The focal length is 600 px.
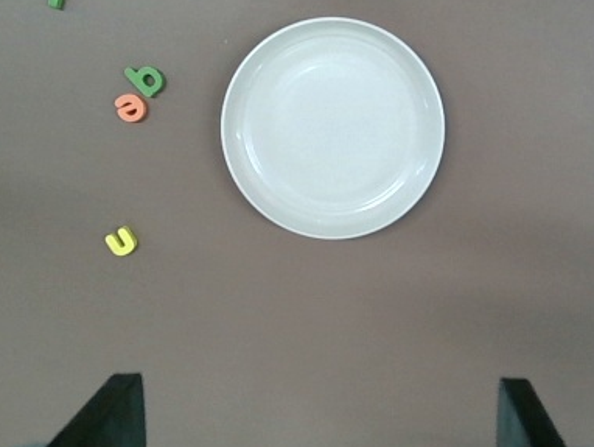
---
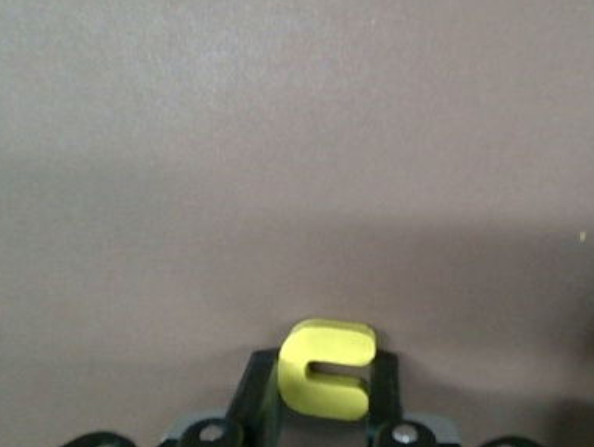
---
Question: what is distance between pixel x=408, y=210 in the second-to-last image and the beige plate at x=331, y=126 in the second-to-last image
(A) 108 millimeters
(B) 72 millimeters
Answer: (A) 108 millimeters

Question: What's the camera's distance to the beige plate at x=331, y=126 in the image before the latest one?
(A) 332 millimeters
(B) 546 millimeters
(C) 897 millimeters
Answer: (B) 546 millimeters

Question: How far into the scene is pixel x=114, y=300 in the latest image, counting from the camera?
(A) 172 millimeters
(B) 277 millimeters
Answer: (A) 172 millimeters

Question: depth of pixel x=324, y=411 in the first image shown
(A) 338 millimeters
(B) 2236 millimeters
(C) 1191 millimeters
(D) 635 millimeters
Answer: (D) 635 millimeters

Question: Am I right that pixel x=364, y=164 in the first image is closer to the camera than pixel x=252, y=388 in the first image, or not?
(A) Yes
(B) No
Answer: (A) Yes

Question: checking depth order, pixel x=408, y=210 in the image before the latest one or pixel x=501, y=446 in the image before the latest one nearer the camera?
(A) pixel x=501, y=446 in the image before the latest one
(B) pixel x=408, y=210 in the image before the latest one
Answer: (A) pixel x=501, y=446 in the image before the latest one

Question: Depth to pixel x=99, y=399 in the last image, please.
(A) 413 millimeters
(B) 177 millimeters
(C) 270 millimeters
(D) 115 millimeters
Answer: (B) 177 millimeters

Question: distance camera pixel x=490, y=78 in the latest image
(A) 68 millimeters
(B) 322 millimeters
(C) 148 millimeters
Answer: (C) 148 millimeters

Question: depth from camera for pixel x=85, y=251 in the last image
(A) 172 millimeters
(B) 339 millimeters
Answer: (A) 172 millimeters

